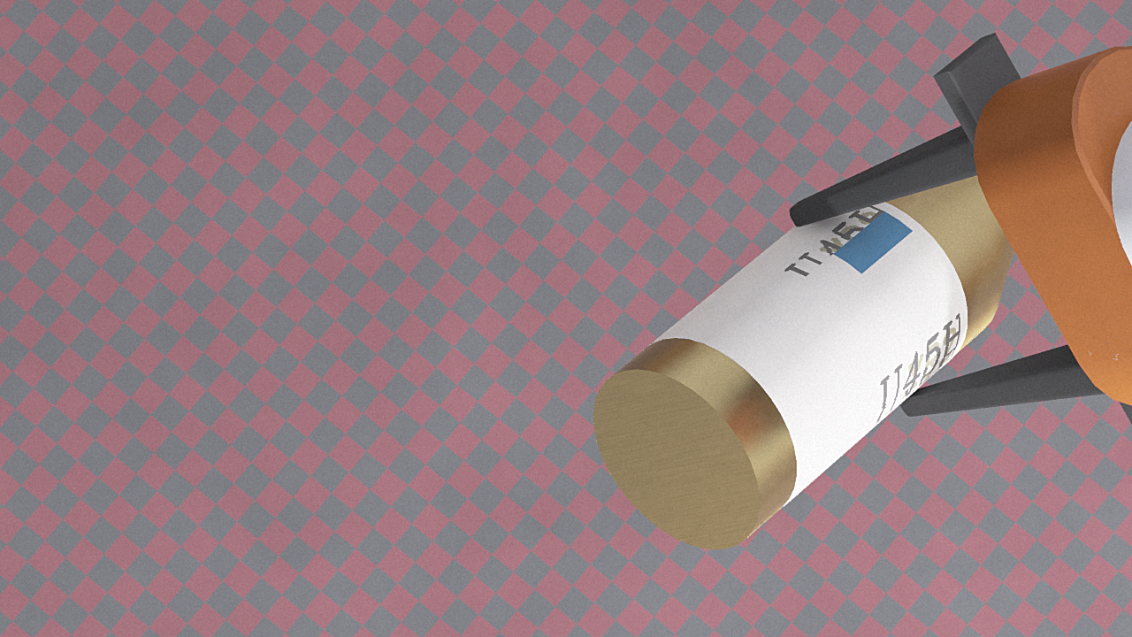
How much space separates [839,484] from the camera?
4.579ft

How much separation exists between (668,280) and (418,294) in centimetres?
8.2

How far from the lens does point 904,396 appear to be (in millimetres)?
1070

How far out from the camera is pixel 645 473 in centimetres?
105.0

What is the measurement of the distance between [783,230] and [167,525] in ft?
0.735

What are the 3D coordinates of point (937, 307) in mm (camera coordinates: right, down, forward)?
(93, -3, 1066)

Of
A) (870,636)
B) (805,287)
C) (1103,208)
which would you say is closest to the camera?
(1103,208)

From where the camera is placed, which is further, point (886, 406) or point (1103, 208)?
point (886, 406)

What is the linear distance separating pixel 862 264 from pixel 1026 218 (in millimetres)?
74

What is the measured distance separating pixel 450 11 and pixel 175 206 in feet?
0.368

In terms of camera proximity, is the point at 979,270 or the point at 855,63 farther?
the point at 855,63

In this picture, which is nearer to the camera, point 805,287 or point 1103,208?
point 1103,208

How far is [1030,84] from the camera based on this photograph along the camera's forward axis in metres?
0.995

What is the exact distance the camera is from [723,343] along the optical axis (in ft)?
3.389

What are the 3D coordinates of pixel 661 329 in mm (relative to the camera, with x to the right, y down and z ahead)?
(31, 4, 1405)

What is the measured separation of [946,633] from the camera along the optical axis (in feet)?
4.552

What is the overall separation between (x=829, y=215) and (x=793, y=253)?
1.3cm

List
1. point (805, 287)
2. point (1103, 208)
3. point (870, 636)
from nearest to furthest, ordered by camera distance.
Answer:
point (1103, 208) → point (805, 287) → point (870, 636)

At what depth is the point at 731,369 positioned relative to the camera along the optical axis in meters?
1.028

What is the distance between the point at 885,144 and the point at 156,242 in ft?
0.798

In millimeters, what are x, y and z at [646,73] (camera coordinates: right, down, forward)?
(27, -81, 1418)

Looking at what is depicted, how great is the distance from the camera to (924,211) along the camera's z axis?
1074mm

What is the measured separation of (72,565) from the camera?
1398 millimetres
